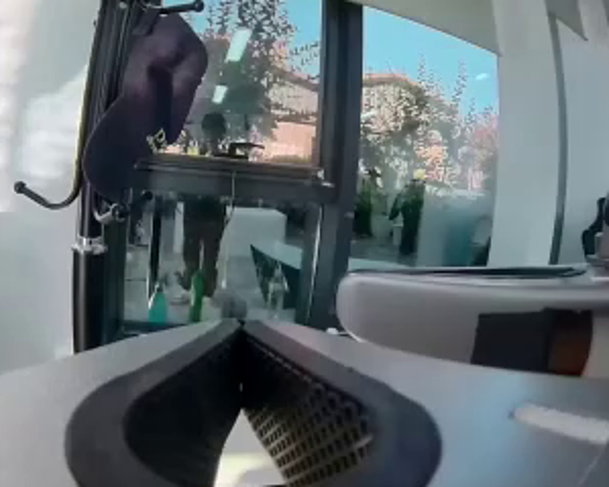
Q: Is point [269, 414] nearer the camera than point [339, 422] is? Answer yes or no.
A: no
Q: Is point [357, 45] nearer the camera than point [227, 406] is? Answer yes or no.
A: no
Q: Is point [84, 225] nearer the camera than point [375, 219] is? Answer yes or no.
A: yes
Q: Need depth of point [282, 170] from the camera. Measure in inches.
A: 39.3 in
